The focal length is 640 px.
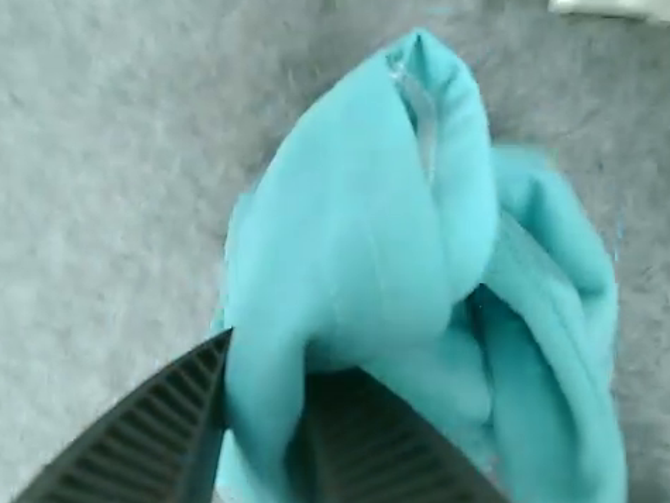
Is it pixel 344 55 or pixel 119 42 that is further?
pixel 119 42

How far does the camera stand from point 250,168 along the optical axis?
325 mm

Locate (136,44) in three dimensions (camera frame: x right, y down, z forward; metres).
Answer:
(-0.111, -0.116, 0.348)

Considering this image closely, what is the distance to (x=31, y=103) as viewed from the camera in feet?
1.225

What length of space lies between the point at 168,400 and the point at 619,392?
22.1cm

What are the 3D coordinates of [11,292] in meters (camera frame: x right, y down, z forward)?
(-0.197, 0.025, 0.379)

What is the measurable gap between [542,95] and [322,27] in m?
0.110

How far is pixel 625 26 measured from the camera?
27.0 cm

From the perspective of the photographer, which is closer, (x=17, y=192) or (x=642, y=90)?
(x=642, y=90)

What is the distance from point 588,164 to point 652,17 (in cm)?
6.3

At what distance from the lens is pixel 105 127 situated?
355 millimetres

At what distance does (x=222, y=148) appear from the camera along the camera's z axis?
331 millimetres

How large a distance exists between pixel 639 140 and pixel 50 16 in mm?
324

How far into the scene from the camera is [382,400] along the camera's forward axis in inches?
4.40

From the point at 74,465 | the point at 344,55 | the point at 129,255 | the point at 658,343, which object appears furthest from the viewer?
the point at 129,255

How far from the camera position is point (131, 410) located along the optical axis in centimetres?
10.4

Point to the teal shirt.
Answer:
(412, 238)

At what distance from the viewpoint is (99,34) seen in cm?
35.7
